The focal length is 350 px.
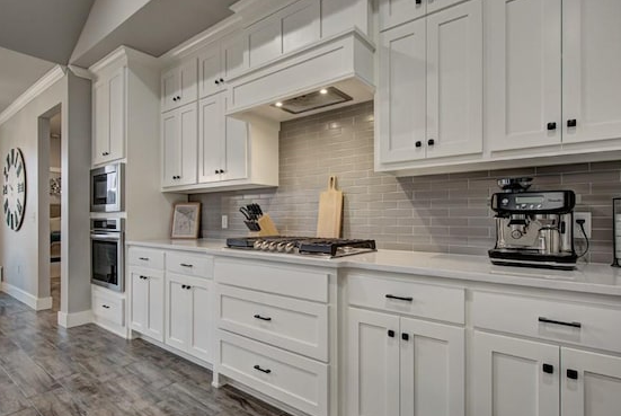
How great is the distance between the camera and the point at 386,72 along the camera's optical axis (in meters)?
2.03

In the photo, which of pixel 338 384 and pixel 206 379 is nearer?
pixel 338 384

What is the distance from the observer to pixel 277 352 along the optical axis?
6.61 ft

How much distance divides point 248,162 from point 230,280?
3.34 ft

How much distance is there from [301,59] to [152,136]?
2.16m

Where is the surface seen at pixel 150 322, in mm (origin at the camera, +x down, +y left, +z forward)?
(1017, 1408, 3098)

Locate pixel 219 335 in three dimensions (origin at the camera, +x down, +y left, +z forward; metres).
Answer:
(0.86, 0.61, 2.36)

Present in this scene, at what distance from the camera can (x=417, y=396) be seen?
5.07 feet

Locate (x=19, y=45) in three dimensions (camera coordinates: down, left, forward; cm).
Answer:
(-157, 282, 354)

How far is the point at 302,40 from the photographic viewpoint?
2.29 meters

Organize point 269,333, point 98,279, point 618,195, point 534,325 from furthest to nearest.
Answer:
point 98,279 → point 269,333 → point 618,195 → point 534,325

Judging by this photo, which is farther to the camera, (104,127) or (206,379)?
(104,127)

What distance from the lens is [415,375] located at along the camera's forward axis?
1.55 metres

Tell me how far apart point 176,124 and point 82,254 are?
5.80 feet

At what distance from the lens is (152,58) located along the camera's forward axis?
3582 millimetres

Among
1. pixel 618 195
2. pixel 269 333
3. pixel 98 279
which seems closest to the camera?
pixel 618 195

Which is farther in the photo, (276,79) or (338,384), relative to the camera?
(276,79)

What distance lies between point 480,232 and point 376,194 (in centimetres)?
71

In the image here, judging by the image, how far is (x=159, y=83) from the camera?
3742 millimetres

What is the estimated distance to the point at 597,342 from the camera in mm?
1155

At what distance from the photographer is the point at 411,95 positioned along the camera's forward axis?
76.0 inches

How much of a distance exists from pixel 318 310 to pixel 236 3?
7.40ft

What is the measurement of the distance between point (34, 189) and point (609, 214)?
19.6 feet
